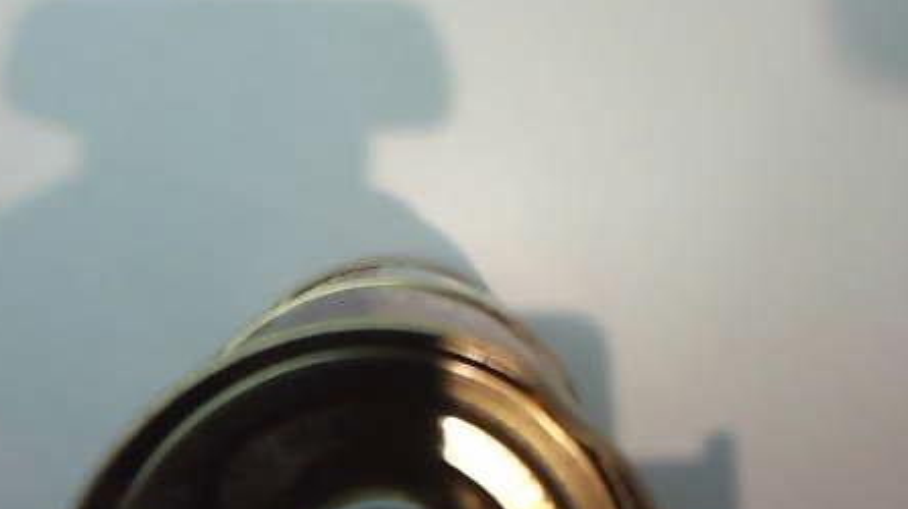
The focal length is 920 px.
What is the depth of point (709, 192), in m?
0.194
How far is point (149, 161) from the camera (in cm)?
18.4
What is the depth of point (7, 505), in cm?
17.9
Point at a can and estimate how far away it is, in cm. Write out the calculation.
Position in the image: (383, 485)
Edge pixels: (108, 462), (623, 462)
Apparent size = 623 - 108 = 515 px
Actual size: about 4.6 cm
Depth = focal length * actual size / apparent size = 920 * 4.6 / 515 = 8.2 cm
